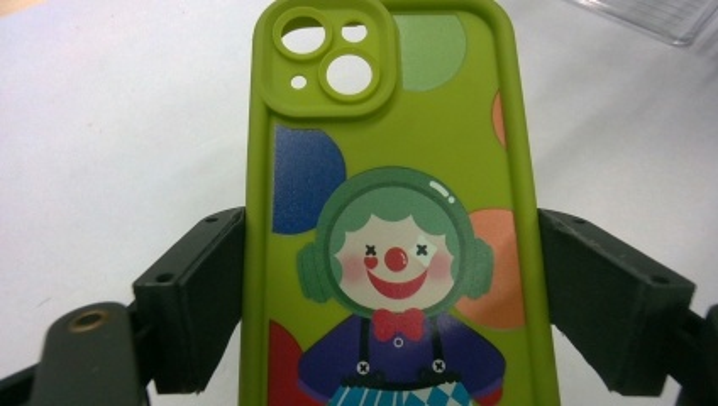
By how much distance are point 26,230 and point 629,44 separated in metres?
0.374

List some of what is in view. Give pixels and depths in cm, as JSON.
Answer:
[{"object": "case", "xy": [390, 210], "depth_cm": 8.5}]

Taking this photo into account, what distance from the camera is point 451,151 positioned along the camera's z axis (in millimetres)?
87

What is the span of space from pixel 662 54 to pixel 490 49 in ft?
0.765

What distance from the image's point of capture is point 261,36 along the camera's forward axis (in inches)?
3.56

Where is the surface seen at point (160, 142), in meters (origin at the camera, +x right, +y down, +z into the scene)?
(-0.112, -0.034, 0.207)

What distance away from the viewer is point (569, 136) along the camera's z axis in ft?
0.669

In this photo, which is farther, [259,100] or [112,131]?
[112,131]

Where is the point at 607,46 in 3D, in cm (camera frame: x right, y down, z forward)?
(17.0, -10.6, 24.7)

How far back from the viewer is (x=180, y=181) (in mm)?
191

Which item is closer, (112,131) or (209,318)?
(209,318)

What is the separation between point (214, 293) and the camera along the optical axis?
7.0 cm

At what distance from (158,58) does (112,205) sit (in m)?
0.120

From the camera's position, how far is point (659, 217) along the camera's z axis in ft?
0.575

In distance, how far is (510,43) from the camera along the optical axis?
0.300 ft

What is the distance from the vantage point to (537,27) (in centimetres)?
26.0

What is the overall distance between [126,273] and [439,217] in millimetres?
150

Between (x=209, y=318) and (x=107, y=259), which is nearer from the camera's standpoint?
(x=209, y=318)
